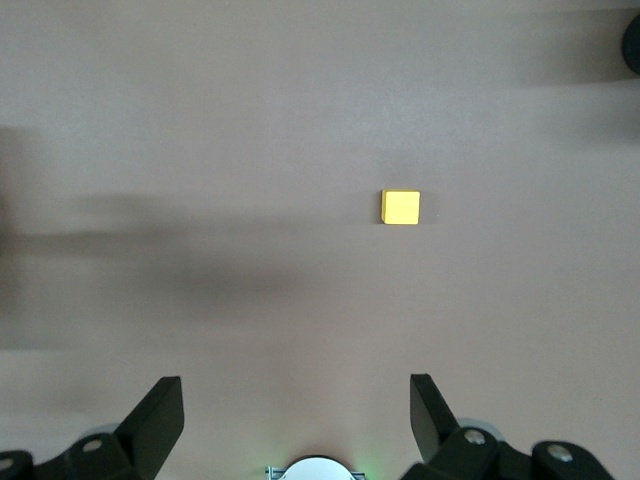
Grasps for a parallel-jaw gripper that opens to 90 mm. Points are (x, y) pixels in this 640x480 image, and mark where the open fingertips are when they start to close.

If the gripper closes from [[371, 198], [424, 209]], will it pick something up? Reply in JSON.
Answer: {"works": true}

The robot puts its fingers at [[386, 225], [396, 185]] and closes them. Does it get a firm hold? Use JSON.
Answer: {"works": true}

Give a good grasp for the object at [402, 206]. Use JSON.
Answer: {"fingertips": [[375, 205], [421, 206]]}

